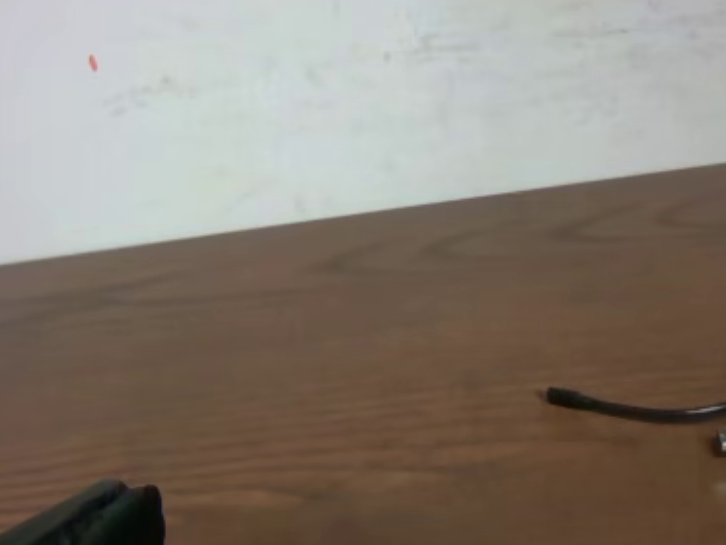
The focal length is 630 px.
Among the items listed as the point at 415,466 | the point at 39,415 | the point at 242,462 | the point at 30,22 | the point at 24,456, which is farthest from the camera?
the point at 30,22

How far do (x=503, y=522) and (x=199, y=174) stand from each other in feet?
1.437

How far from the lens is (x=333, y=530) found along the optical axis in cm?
30.0

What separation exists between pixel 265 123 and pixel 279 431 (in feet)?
1.029

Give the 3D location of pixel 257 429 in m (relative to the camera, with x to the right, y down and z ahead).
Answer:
(-0.059, 0.091, 0.375)

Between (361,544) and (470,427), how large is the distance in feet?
0.293

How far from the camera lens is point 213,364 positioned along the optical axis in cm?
44.0

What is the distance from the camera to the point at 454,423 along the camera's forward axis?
349 millimetres

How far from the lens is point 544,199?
0.587 metres

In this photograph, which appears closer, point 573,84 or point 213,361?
point 213,361

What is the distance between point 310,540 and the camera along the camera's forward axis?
11.71 inches

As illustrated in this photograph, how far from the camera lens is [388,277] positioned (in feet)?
1.661

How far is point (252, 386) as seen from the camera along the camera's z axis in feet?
1.352

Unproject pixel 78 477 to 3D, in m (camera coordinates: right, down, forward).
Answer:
(-0.154, 0.113, 0.366)

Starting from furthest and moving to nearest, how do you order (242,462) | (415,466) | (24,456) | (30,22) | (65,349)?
1. (30,22)
2. (65,349)
3. (24,456)
4. (242,462)
5. (415,466)

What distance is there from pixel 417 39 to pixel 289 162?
0.525 ft

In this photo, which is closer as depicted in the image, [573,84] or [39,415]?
[39,415]

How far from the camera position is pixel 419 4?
0.539m

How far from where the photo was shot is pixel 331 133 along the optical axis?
0.590 meters

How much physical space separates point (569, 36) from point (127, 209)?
434mm

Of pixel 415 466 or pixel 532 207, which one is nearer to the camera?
pixel 415 466

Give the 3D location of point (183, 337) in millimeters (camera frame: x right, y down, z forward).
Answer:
(-127, 47, 477)

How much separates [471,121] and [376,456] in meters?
0.355
